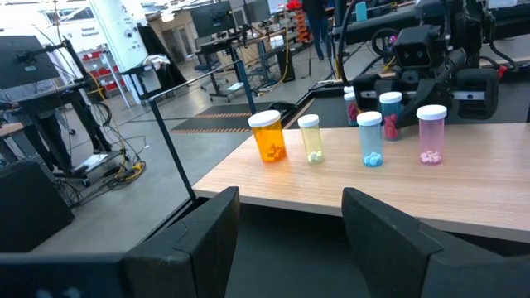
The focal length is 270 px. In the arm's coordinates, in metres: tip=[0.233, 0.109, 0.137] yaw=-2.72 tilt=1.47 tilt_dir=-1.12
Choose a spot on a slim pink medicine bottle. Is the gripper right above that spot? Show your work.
Slim pink medicine bottle: pixel (431, 114)
Spot straight below the gripper: below the image
Offset right in the image ≈ 0.146 m
Offset up in the image ≈ 0.168 m
Image right, in the arm's axes = (cos(yaw), sin(yaw)) = (cos(-2.72), sin(-2.72)) = (-0.912, -0.409)
Image up, in the arm's axes = (-sin(yaw), cos(yaw)) = (0.409, -0.912)
Move = offset right · image right + offset up · image up = 0.146 · (-0.912, -0.409) + 0.168 · (0.409, -0.912) = (-0.064, -0.213) m
New position = tip + move = (0.233, 0.109) + (-0.064, -0.213) = (0.169, -0.104) m
Length of the move = √((-0.064)² + (-0.213)²) = 0.222 m
Lined up (within 0.02 m)? 0.222 ≥ 0.02, so no
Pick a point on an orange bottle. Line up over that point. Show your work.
Orange bottle: pixel (263, 121)
Spot straight below the gripper: below the image
Offset right in the image ≈ -0.030 m
Offset up in the image ≈ 0.258 m
Image right, in the arm's axes = (cos(yaw), sin(yaw)) = (cos(-2.72), sin(-2.72)) = (-0.912, -0.409)
Image up, in the arm's axes = (-sin(yaw), cos(yaw)) = (0.409, -0.912)
Move = offset right · image right + offset up · image up = -0.030 · (-0.912, -0.409) + 0.258 · (0.409, -0.912) = (0.133, -0.223) m
New position = tip + move = (0.233, 0.109) + (0.133, -0.223) = (0.366, -0.114) m
Length of the move = √(0.133² + (-0.223)²) = 0.260 m
Lined up before the move (within 0.02 m)? 0.260 ≥ 0.02, so no
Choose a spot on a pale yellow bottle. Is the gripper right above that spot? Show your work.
Pale yellow bottle: pixel (308, 121)
Spot straight below the gripper: below the image
Offset right in the image ≈ 0.028 m
Offset up in the image ≈ 0.238 m
Image right, in the arm's axes = (cos(yaw), sin(yaw)) = (cos(-2.72), sin(-2.72)) = (-0.912, -0.409)
Image up, in the arm's axes = (-sin(yaw), cos(yaw)) = (0.409, -0.912)
Move = offset right · image right + offset up · image up = 0.028 · (-0.912, -0.409) + 0.238 · (0.409, -0.912) = (0.072, -0.229) m
New position = tip + move = (0.233, 0.109) + (0.072, -0.229) = (0.305, -0.120) m
Length of the move = √(0.072² + (-0.229)²) = 0.240 m
Lined up (within 0.02 m)? 0.240 ≥ 0.02, so no
